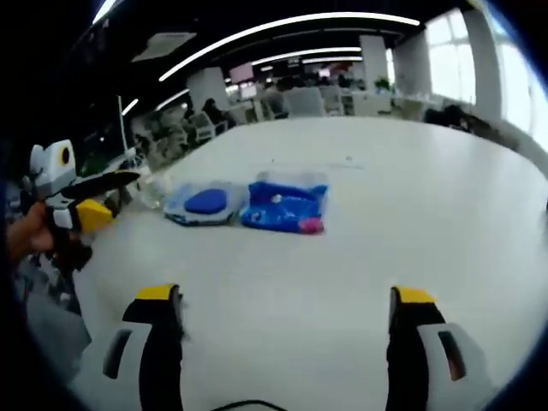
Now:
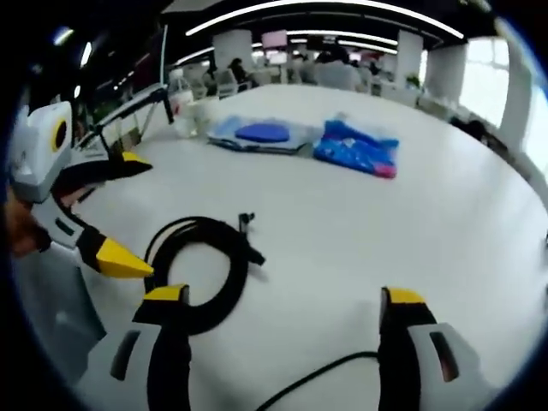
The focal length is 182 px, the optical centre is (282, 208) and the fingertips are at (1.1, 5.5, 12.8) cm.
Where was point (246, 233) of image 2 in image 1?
[179, 310]
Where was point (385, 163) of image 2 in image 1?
[311, 218]
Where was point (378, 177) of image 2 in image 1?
[304, 234]
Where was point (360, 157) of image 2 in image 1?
[285, 216]
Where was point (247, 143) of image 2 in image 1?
[190, 217]
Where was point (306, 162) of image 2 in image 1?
[237, 230]
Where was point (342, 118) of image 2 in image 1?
[265, 177]
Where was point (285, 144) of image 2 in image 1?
[218, 215]
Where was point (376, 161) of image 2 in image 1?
[301, 217]
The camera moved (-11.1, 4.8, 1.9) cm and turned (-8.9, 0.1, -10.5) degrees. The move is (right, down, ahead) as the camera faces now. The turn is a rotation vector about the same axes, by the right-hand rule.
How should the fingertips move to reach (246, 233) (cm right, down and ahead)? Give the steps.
In image 1: (179, 310)
Lens distortion: too large to triangulate
Estimated depth ≈ 16.6 cm
Right of the camera = (x - centre x) × depth / focal length = (246 - 282) × 16.6 / 182 = -3.3 cm
Down from the camera = (y - centre y) × depth / focal length = (233 - 208) × 16.6 / 182 = 2.3 cm
From the fingertips = (right, down, depth) - fingertips = (-3.3, 2.3, 16.6) - (1.1, 5.5, 12.8) = (-4.4, -3.2, 3.8) cm
Would the fingertips close on that exact spot? no
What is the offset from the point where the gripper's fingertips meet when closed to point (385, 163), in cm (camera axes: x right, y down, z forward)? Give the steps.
In image 1: (311, 218)
Lens distortion: too large to triangulate
Estimated depth ≈ 23.5 cm
Right of the camera ≈ 15.4 cm
Down from the camera ≈ -6.7 cm
From the fingertips = (right, down, depth) - fingertips = (15.4, -6.7, 23.5) - (1.1, 5.5, 12.8) = (14.3, -12.2, 10.7) cm
Would the fingertips close on that exact spot? no
